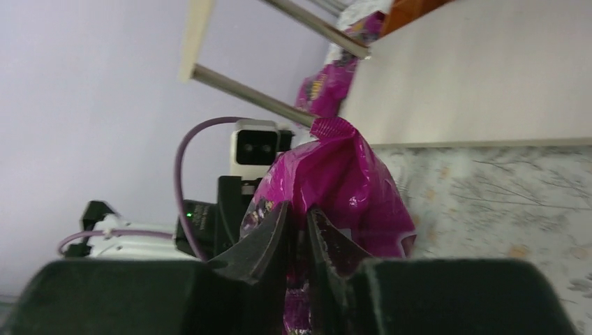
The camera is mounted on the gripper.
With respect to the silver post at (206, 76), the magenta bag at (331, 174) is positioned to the right in the frame.
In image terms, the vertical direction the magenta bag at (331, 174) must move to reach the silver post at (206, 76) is up.
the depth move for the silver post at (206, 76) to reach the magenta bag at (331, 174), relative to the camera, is closer
